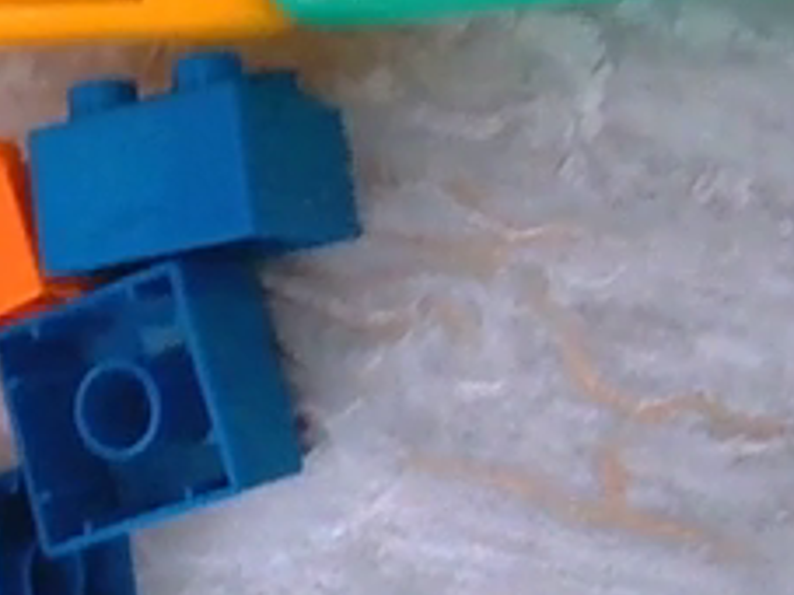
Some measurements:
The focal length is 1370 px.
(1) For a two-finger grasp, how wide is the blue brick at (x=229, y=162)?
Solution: 25mm
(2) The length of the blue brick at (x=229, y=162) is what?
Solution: 41mm
